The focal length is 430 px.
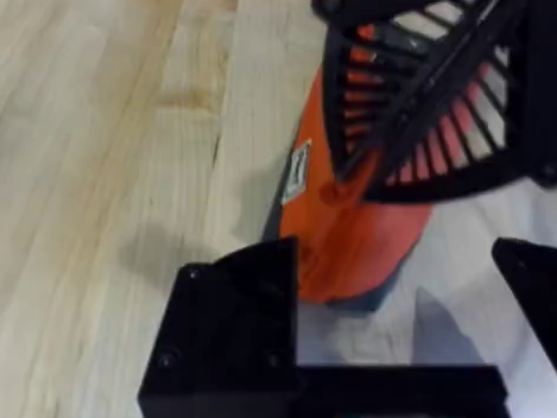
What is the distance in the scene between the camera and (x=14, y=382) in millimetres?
211

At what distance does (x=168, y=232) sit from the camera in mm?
263

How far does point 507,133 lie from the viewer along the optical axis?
12.5cm

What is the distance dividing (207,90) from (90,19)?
111 millimetres

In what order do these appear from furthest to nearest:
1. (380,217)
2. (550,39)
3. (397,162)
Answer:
(380,217) > (397,162) > (550,39)

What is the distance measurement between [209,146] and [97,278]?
0.11 meters

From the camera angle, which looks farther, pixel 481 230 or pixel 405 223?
pixel 481 230

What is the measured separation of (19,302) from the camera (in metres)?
0.23

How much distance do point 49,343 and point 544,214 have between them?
1.110 feet

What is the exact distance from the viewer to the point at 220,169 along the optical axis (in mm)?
293

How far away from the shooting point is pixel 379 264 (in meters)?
0.21

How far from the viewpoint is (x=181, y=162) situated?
291mm

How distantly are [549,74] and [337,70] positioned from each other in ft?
0.20

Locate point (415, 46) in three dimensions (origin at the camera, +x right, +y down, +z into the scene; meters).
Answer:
(0.042, -0.049, 0.131)

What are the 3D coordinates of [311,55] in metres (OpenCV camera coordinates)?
(0.029, -0.131, 0.369)

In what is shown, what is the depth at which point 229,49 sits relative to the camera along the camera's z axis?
0.35 m

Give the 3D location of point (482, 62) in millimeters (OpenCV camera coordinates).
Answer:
(57, -41, 119)

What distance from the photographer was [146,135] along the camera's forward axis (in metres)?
0.30

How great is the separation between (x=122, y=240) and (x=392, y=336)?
16.7 cm

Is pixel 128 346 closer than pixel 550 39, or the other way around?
pixel 550 39

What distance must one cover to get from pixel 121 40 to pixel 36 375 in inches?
9.61

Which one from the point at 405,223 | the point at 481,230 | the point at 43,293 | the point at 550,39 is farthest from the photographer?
the point at 481,230

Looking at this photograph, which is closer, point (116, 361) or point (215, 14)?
point (116, 361)
